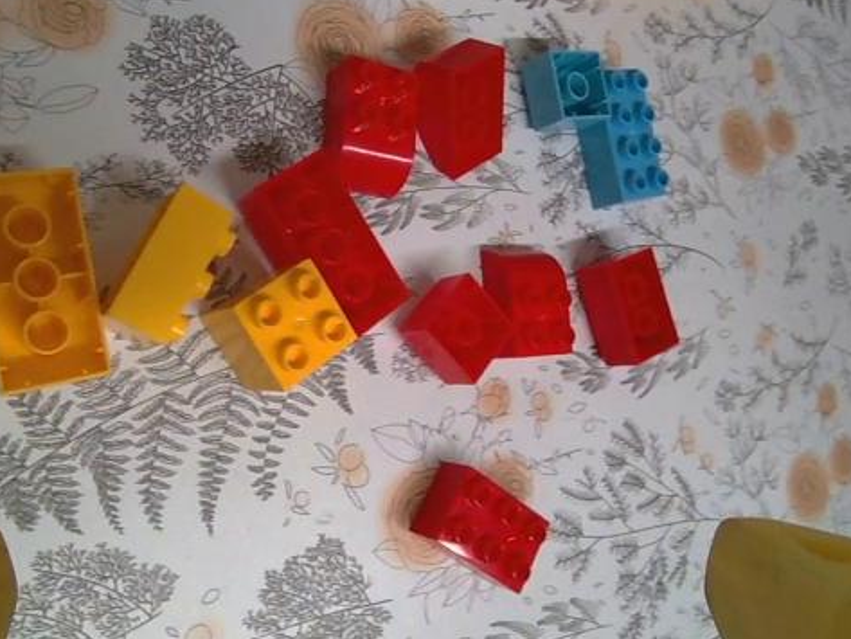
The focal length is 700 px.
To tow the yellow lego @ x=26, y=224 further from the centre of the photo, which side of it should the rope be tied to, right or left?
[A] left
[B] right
[A] left
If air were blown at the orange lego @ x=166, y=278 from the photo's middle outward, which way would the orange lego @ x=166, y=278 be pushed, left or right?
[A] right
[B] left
[B] left
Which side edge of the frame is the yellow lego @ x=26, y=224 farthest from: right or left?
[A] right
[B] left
[A] right
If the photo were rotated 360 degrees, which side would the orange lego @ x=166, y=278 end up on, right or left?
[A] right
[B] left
[B] left
